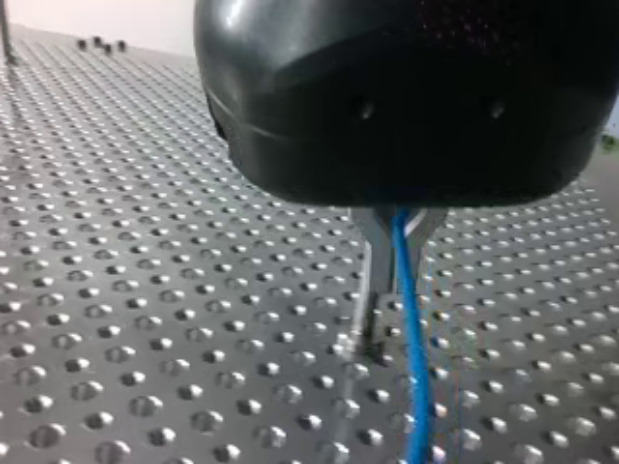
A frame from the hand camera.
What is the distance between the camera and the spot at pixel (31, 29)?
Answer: 70.9 cm
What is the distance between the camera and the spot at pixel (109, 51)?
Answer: 64.8 cm
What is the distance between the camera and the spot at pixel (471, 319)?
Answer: 25.2 cm
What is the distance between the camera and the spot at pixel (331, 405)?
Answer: 19.7 cm
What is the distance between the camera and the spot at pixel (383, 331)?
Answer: 23.7 cm
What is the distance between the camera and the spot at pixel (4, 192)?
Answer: 31.7 cm
